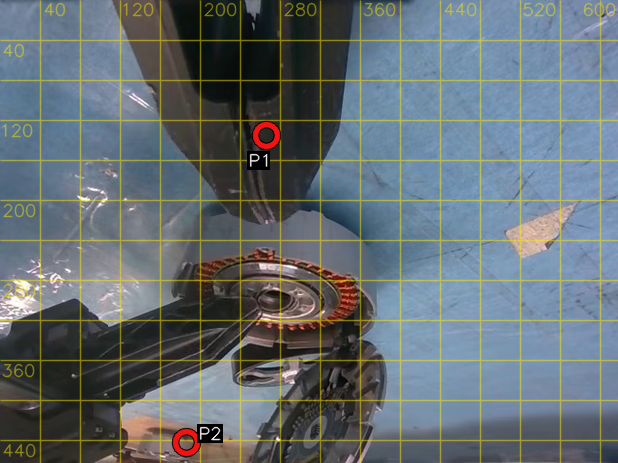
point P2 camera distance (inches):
25.0
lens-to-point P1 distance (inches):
2.6
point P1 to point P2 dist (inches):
28.0
